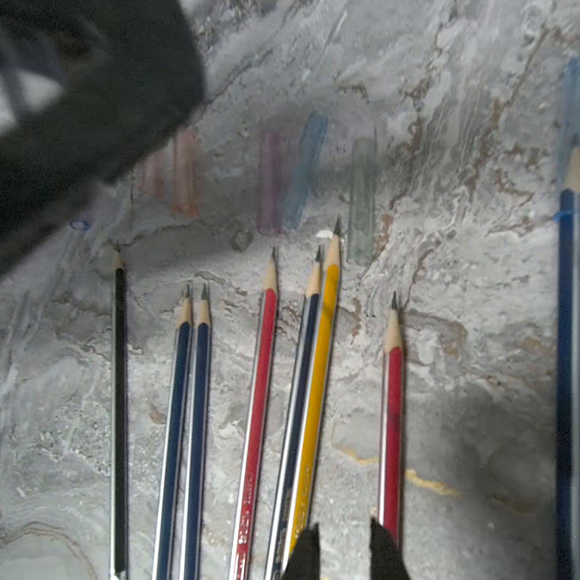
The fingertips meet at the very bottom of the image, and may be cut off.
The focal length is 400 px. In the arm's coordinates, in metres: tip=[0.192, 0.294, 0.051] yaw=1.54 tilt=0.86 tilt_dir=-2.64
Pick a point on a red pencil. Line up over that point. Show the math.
Red pencil: at (264, 352)
Where the gripper would land: (417, 521)
Offset right in the image: about -0.063 m
Offset up in the image: about 0.056 m
Image right, in the arm's axes = (cos(yaw), sin(yaw)) = (cos(1.54), sin(1.54)) = (0.031, 1.000)
Image up, in the arm's axes = (-sin(yaw), cos(yaw)) = (-1.000, 0.031)
Move = offset right * image right + offset up * image up = -0.063 * (0.031, 1.000) + 0.056 * (-1.000, 0.031) = (-0.058, -0.061) m
Goal = tip + move = (0.192, 0.294) + (-0.058, -0.061) = (0.134, 0.233) m
Length of the move = sqrt((-0.058)^2 + (-0.061)^2) = 0.084 m
Already lined up (within 0.02 m)? 0.084 >= 0.02, so no
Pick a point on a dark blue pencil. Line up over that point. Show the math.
Dark blue pencil: at (196, 455)
Where the gripper would land: (417, 521)
Offset right in the image: about -0.104 m
Offset up in the image: about 0.016 m
Image right, in the arm's axes = (cos(yaw), sin(yaw)) = (cos(1.54), sin(1.54)) = (0.031, 1.000)
Image up, in the arm's axes = (-sin(yaw), cos(yaw)) = (-1.000, 0.031)
Move = offset right * image right + offset up * image up = -0.104 * (0.031, 1.000) + 0.016 * (-1.000, 0.031) = (-0.019, -0.104) m
Goal = tip + move = (0.192, 0.294) + (-0.019, -0.104) = (0.173, 0.190) m
Length of the move = sqrt((-0.019)^2 + (-0.104)^2) = 0.106 m
Already lined up (within 0.02 m)? 0.106 >= 0.02, so no
